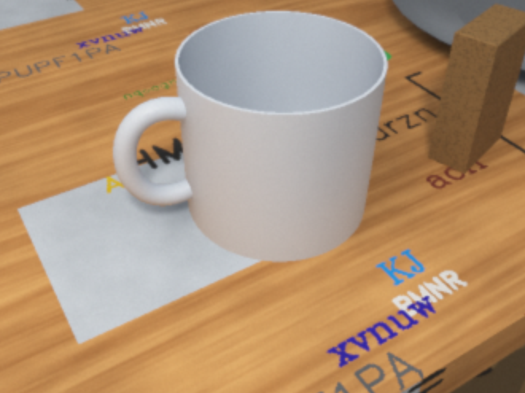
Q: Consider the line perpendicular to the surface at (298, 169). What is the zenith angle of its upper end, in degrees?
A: 89
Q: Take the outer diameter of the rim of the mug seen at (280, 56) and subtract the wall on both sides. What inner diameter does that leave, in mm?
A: 87
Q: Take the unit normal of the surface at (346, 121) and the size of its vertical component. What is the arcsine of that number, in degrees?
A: 0
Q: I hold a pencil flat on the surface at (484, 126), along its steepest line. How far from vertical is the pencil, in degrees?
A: 1
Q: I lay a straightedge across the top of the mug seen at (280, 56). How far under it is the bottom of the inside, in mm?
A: 73
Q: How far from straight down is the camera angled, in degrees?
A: 48
